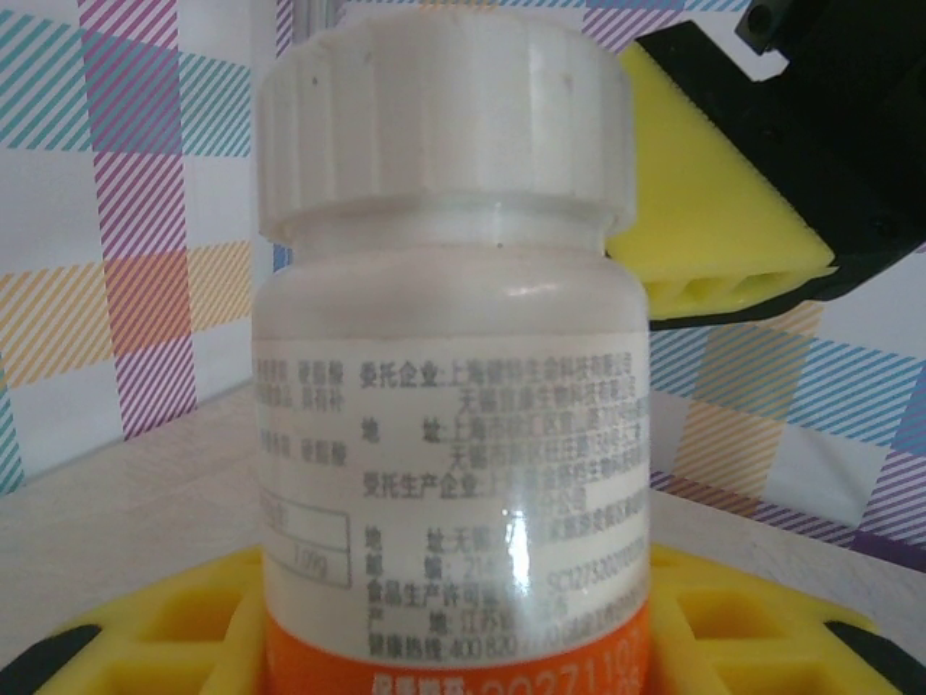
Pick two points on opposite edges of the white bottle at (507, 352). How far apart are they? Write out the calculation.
Physical size ≈ 4.5 cm
Edges: (252, 352), (647, 352)
Size in pixels = 647 − 252 = 395 px
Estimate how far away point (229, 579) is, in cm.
7.7
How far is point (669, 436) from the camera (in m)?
0.599
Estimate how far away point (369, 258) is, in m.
0.057
